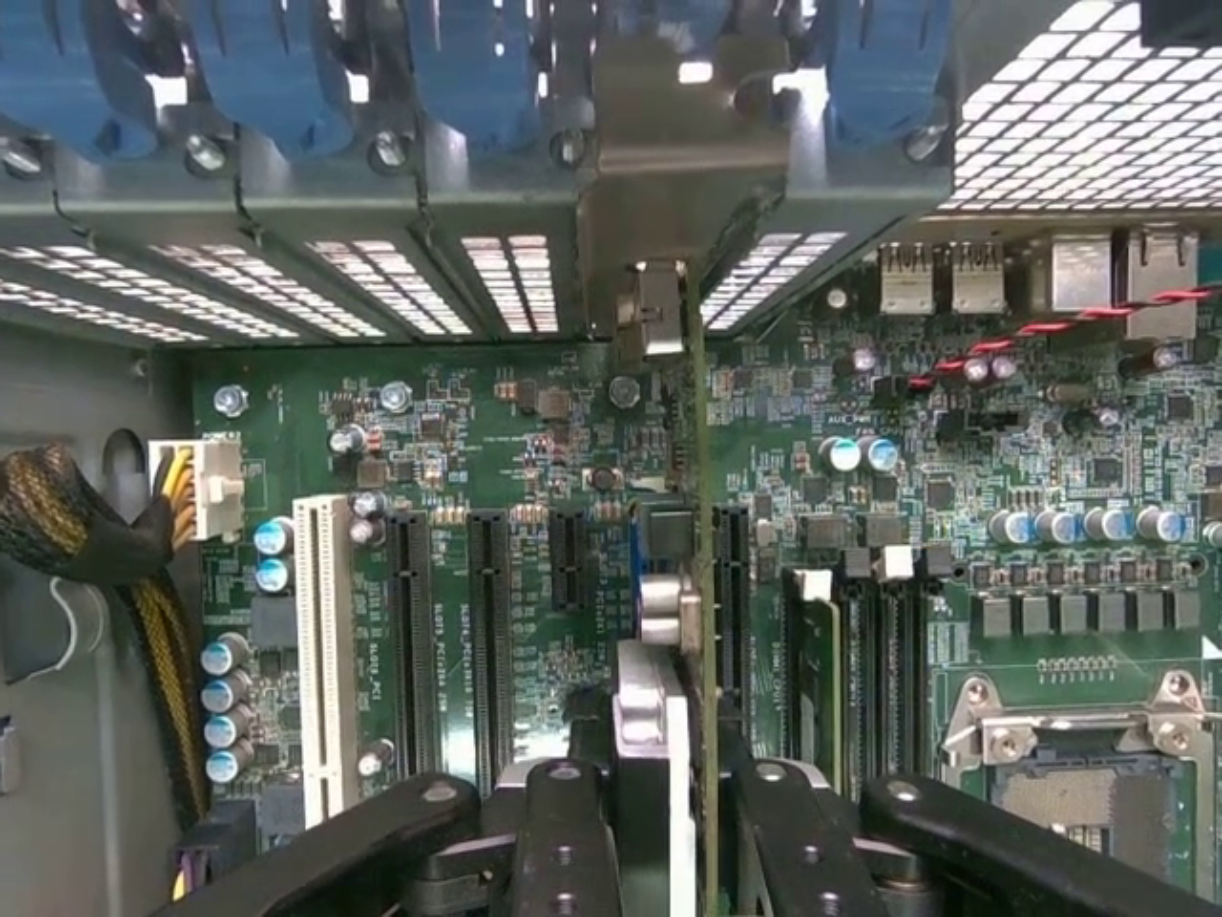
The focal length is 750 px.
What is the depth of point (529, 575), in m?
0.195
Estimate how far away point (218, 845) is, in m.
0.177
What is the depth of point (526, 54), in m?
0.074
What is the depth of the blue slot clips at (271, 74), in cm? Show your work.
Real size ≈ 1.3 cm
Opposite edges: (208, 86), (340, 63)
Size in pixels = sqrt((340 - 208)^2 + (86 - 63)^2) = 134 px
Depth = focal length * real size / size in pixels = 750 * 1.3 / 134 = 7.3 cm
